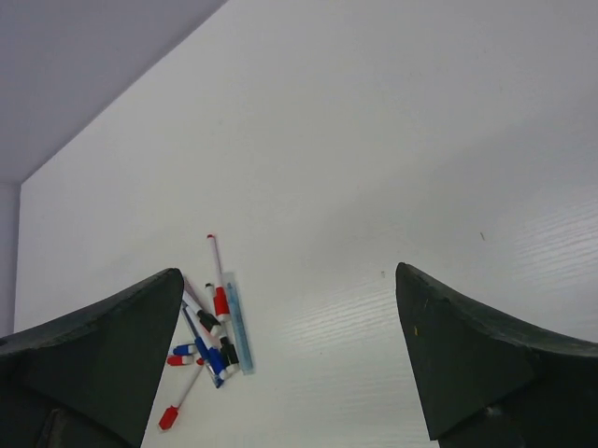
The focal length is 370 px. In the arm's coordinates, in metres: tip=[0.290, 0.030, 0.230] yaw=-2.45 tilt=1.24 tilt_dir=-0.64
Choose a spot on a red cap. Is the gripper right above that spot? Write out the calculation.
Red cap: pixel (166, 420)
Spot straight below the gripper: (433, 305)
Gap right in the image ≈ -0.334 m
Gap up in the image ≈ -0.122 m
Image right, in the arm's axes = (cos(yaw), sin(yaw)) = (cos(-2.45), sin(-2.45)) = (-0.770, -0.638)
Image up, in the arm's axes = (-sin(yaw), cos(yaw)) = (0.638, -0.770)
Move = gap right × image right + gap up × image up = -0.334 × (-0.770, -0.638) + (-0.122) × (0.638, -0.770) = (0.179, 0.307) m
Goal = tip + move = (0.290, 0.030) + (0.179, 0.307) = (0.469, 0.337) m
Length of the move = √(0.179² + 0.307²) = 0.355 m
Lined up (within 0.02 m)? 0.355 ≥ 0.02, so no
